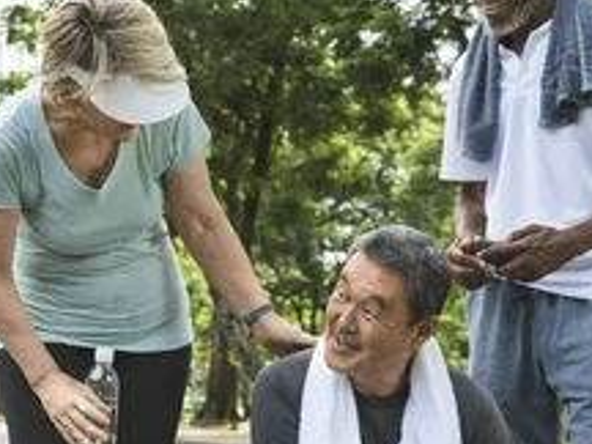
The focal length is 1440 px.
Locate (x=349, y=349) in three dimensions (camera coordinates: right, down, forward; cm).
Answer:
(12, 29, 326)

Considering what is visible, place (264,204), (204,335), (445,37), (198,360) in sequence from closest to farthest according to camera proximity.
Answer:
(445,37) → (264,204) → (204,335) → (198,360)

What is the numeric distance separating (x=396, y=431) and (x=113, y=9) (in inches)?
45.9

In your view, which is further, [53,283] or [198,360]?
[198,360]

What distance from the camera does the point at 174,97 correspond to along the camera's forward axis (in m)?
3.27

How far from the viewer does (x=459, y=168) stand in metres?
3.99

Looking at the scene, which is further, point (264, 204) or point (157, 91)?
point (264, 204)

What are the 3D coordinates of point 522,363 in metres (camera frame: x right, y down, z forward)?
(0.58, 0.36, 3.74)

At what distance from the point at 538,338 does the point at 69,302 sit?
1.20m

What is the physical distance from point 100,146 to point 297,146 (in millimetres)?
22578

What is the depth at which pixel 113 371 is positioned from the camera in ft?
11.4

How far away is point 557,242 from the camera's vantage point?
139 inches

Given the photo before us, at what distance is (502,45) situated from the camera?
3.90 metres

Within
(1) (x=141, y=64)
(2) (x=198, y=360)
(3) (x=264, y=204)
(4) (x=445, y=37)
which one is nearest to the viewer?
(1) (x=141, y=64)

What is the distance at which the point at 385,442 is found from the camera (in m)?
3.36

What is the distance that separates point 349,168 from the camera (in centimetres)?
2769

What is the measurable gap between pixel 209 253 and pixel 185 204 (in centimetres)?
18

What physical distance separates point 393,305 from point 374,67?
43.4ft

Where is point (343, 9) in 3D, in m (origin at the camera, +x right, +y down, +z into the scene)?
(0.50, -2.28, 15.71)

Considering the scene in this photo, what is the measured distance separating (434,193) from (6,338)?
29.6 meters

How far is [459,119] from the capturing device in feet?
13.2

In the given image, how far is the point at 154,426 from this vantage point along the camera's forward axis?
3.56m
